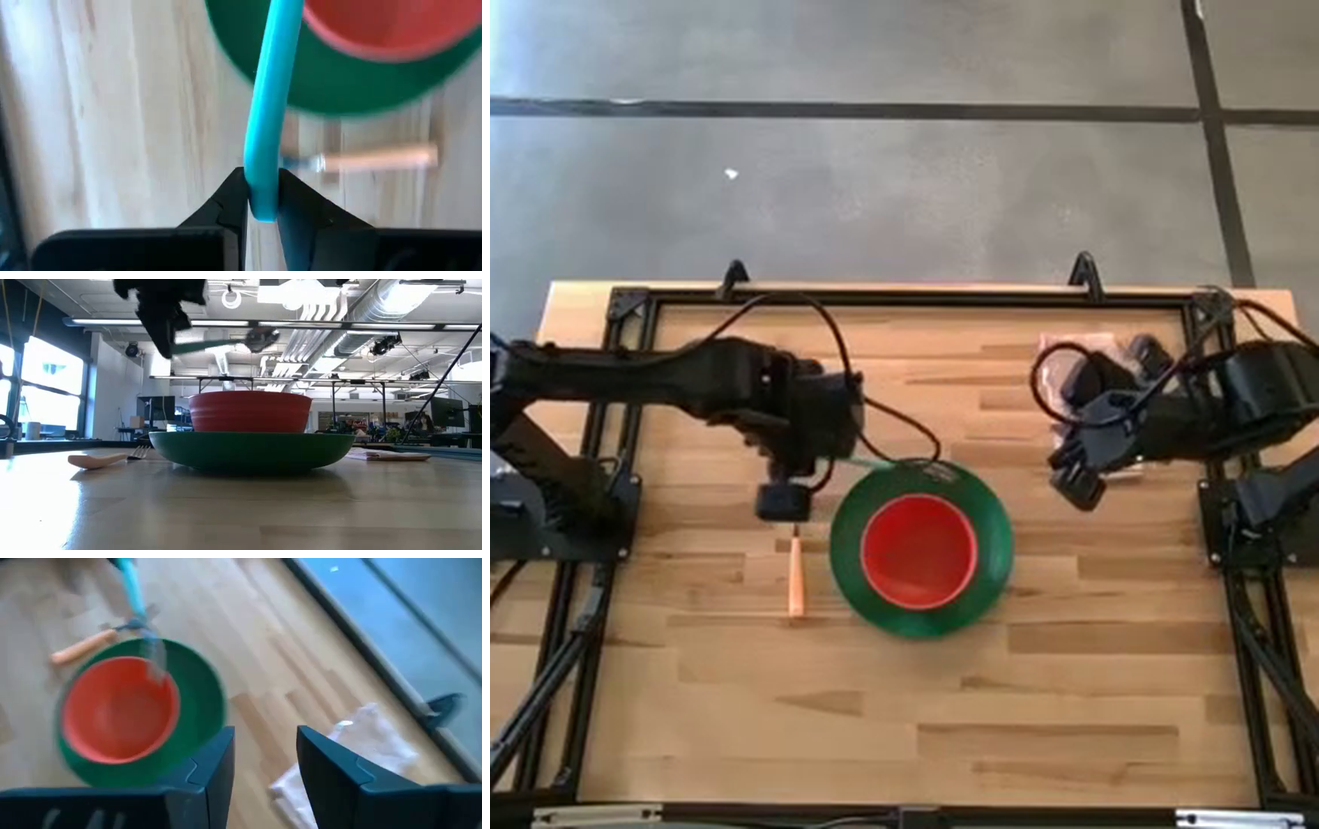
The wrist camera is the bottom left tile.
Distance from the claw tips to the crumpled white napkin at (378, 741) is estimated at 40 cm.
